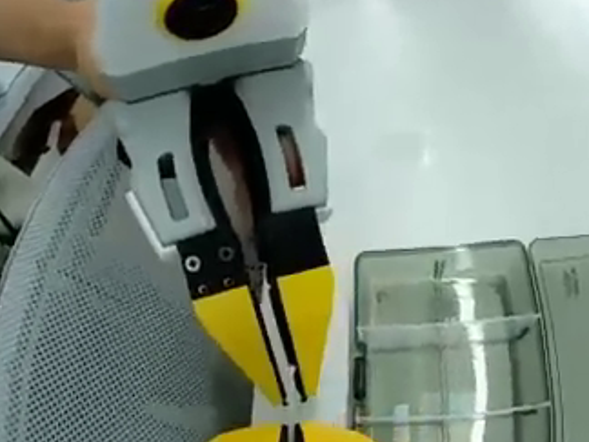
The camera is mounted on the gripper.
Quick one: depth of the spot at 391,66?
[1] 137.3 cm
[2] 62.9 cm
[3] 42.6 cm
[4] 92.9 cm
[3] 42.6 cm
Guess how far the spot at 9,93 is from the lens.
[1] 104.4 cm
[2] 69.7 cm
[1] 104.4 cm
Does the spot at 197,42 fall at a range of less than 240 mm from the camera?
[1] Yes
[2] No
[1] Yes
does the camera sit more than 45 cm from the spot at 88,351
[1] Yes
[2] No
[2] No
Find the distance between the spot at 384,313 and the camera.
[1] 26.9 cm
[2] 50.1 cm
[1] 26.9 cm
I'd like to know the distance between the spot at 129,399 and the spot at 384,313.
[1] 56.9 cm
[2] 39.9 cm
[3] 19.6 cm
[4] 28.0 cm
[3] 19.6 cm
